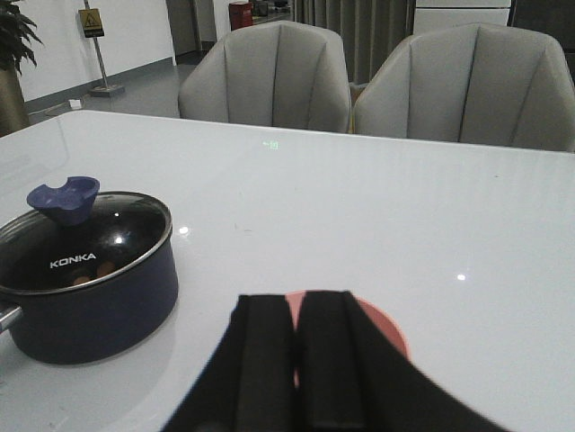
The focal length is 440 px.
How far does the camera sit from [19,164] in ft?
2.734

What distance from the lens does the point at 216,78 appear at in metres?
1.238

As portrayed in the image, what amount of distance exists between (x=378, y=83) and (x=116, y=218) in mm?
804

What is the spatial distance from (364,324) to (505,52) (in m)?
1.096

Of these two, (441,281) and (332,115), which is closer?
(441,281)

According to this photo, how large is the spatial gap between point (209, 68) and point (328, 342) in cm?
122.2

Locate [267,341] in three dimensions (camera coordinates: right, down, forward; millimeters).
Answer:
(-4, 29, 95)

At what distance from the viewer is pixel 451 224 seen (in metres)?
0.586

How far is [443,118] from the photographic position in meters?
1.096

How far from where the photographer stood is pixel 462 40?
1.063 meters

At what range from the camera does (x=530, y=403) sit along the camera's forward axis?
0.349 metres

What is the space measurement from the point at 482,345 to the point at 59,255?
382mm

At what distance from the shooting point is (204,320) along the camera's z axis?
446mm

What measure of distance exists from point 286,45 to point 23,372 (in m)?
1.032

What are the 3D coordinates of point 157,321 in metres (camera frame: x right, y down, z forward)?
(-0.122, 0.111, 0.426)

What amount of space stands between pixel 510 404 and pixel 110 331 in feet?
1.099

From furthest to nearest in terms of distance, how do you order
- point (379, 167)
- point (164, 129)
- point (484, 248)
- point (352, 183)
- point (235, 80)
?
point (235, 80)
point (164, 129)
point (379, 167)
point (352, 183)
point (484, 248)

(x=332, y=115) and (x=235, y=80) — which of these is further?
(x=235, y=80)

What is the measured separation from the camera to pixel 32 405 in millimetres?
366

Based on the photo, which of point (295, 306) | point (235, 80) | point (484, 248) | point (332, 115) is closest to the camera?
point (295, 306)

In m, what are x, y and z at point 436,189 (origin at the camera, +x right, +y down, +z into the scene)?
(0.230, -0.025, 0.674)

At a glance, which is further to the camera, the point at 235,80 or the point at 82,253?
the point at 235,80

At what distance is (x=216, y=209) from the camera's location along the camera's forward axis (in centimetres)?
65.0
